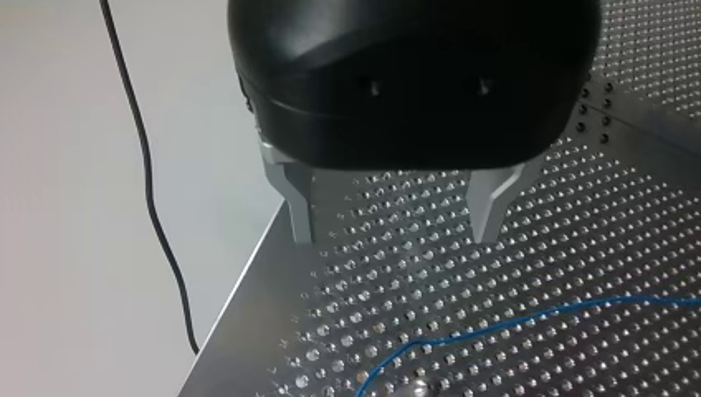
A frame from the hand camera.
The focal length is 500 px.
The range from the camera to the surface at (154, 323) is 35 centimetres.
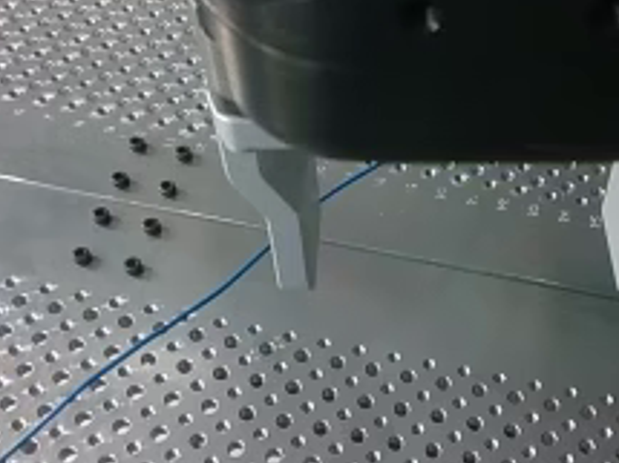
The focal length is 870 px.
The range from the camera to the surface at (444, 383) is 47 centimetres.
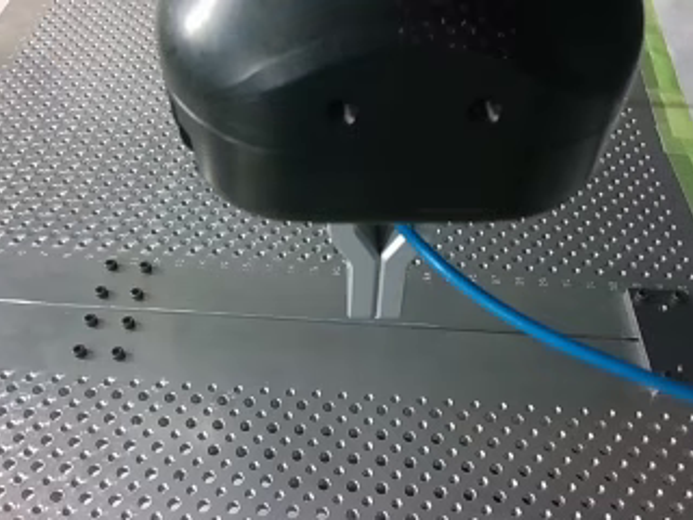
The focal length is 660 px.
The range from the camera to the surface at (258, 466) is 46 centimetres.
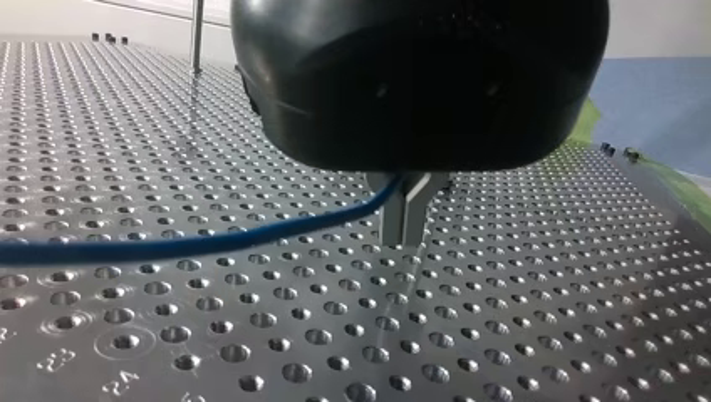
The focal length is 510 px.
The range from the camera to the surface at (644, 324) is 22 centimetres.
